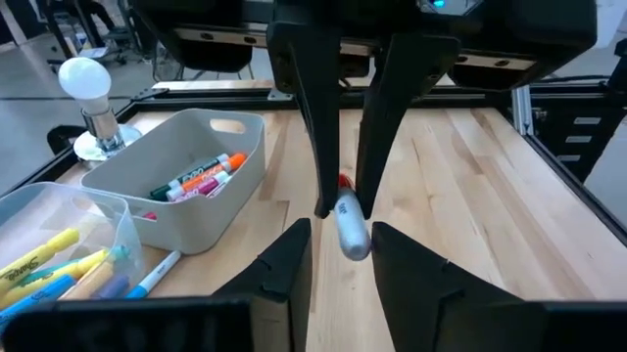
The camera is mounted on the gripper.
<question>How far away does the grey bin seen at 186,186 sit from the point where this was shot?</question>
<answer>41.5 cm</answer>
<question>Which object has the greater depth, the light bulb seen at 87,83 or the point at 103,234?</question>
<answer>The light bulb seen at 87,83</answer>
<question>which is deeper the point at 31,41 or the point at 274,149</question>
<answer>The point at 31,41</answer>
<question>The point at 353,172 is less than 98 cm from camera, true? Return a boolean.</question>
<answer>True</answer>
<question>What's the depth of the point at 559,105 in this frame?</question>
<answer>58.5 cm</answer>
